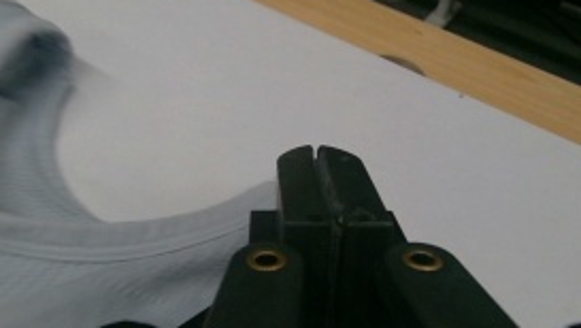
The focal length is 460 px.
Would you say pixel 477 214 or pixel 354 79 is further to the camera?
pixel 354 79

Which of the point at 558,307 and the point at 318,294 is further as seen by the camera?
the point at 558,307

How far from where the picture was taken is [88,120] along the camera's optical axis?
0.783 ft

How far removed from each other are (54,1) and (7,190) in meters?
0.160

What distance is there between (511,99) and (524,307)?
0.176 m

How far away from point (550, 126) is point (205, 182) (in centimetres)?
24.1

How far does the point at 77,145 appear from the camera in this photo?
0.227m

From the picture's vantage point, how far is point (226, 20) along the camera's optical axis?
31.5 centimetres

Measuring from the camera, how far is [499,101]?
329mm

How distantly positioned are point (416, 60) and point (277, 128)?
0.149 metres

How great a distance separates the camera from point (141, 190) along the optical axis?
0.216 m

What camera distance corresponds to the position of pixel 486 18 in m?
1.682

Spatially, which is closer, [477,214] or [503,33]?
[477,214]

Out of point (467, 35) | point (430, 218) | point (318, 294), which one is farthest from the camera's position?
point (467, 35)

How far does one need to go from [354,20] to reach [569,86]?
0.170 m

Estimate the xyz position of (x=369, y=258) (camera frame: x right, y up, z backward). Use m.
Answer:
(0.013, -0.016, -0.080)

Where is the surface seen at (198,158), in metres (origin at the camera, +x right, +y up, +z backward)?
(-0.046, 0.003, -0.233)

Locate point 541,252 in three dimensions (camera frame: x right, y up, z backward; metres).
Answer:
(0.120, -0.042, -0.226)

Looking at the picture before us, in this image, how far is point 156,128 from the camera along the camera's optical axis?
24.2 centimetres

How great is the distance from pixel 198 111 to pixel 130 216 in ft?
0.243

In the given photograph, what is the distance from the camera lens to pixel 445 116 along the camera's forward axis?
0.281 metres

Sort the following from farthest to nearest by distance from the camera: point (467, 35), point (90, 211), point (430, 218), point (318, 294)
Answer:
1. point (467, 35)
2. point (430, 218)
3. point (90, 211)
4. point (318, 294)

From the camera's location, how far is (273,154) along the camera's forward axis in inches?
9.53
